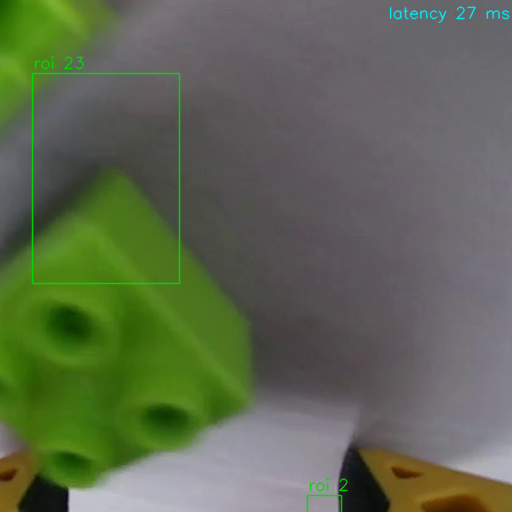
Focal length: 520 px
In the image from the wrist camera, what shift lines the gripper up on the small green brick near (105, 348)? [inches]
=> left: 0.5 in / up: 1.9 in
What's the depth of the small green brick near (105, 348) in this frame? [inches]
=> about 2.1 in
